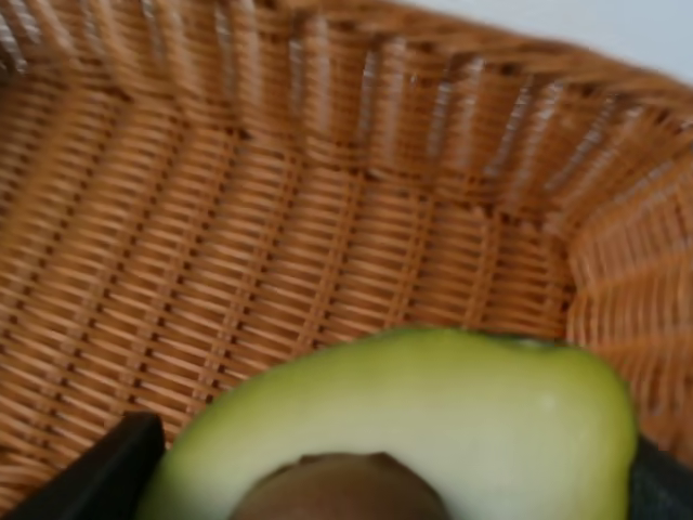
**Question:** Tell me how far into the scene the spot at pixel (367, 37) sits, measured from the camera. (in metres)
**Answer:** Approx. 0.198 metres.

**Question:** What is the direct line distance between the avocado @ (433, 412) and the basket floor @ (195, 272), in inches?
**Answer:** Approx. 6.3 inches.

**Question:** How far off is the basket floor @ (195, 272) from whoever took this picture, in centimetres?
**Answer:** Approx. 23.5 centimetres.

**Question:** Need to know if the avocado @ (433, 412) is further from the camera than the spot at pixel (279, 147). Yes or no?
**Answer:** No.

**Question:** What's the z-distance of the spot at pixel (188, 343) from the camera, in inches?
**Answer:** Approx. 9.0 inches.

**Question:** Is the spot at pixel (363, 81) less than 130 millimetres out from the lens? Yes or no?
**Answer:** No.

